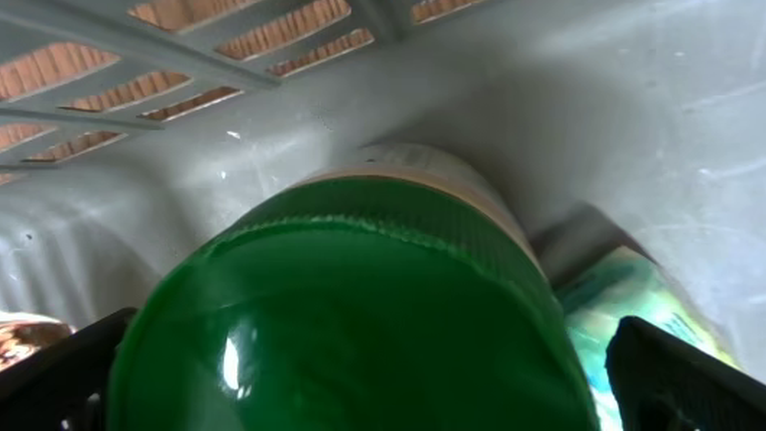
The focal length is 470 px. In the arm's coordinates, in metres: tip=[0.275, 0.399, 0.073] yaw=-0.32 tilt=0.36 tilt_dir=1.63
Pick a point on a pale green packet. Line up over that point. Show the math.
Pale green packet: at (625, 288)
Going straight down, the gripper lands at: (399, 264)
Gap right in the image ≈ 0.062 m
Gap up in the image ≈ 0.000 m
Image right, in the arm's axes = (cos(yaw), sin(yaw)) = (cos(-0.32), sin(-0.32)) = (0.949, -0.315)
Image up, in the arm's axes = (-sin(yaw), cos(yaw)) = (0.315, 0.949)
Move = gap right × image right + gap up × image up = 0.062 × (0.949, -0.315) + 0.000 × (0.315, 0.949) = (0.059, -0.020) m
New position = tip + move = (0.275, 0.399) + (0.059, -0.020) = (0.334, 0.379) m
Distance to move = √(0.059² + (-0.020)²) = 0.062 m
Already lined up (within 0.02 m)? 0.062 ≥ 0.02, so no
